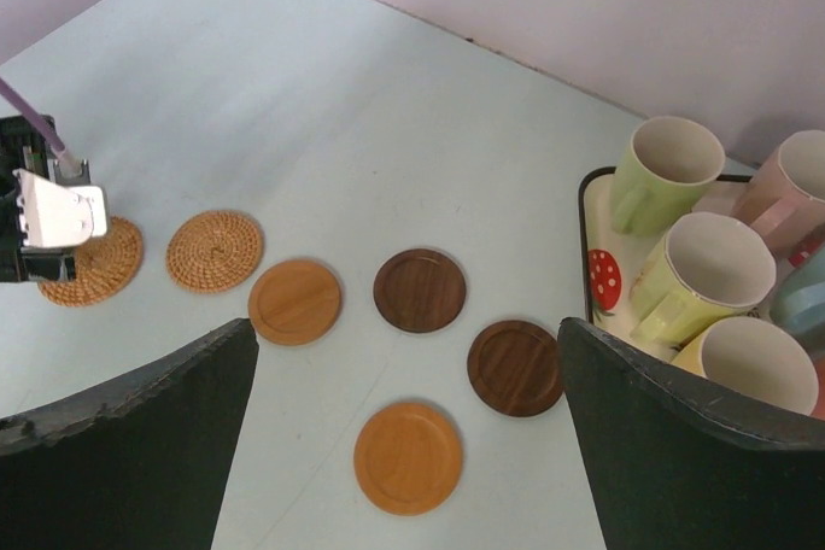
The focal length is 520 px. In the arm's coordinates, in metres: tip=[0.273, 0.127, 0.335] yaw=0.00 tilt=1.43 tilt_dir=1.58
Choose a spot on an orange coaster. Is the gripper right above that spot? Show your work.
Orange coaster: at (408, 454)
Where the gripper would land: (414, 493)
Error right in the image ~ -0.004 m
Error up in the image ~ 0.031 m
Image right, in the arm's axes = (cos(yaw), sin(yaw)) = (cos(0.00), sin(0.00)) = (1.000, 0.000)
Image up, in the arm's axes = (-sin(yaw), cos(yaw)) = (0.000, 1.000)
Move = error right * image right + error up * image up = -0.004 * (1.000, 0.000) + 0.031 * (0.000, 1.000) = (-0.004, 0.031) m
New position = tip + move = (0.273, 0.127) + (-0.004, 0.031) = (0.269, 0.158) m
Length of the move = sqrt((-0.004)**2 + 0.031**2) = 0.031 m
Lined up (within 0.02 m)? 0.031 >= 0.02, so no
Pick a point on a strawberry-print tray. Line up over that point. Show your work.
Strawberry-print tray: at (614, 252)
Where the gripper would land: (414, 493)
Error right in the image ~ 0.204 m
Error up in the image ~ 0.226 m
Image right, in the arm's axes = (cos(yaw), sin(yaw)) = (cos(0.00), sin(0.00)) = (1.000, 0.000)
Image up, in the arm's axes = (-sin(yaw), cos(yaw)) = (0.000, 1.000)
Move = error right * image right + error up * image up = 0.204 * (1.000, 0.000) + 0.226 * (0.000, 1.000) = (0.204, 0.226) m
New position = tip + move = (0.273, 0.127) + (0.204, 0.226) = (0.477, 0.353) m
Length of the move = sqrt(0.204**2 + 0.226**2) = 0.304 m
Lined up already (within 0.02 m)? 0.304 >= 0.02, so no
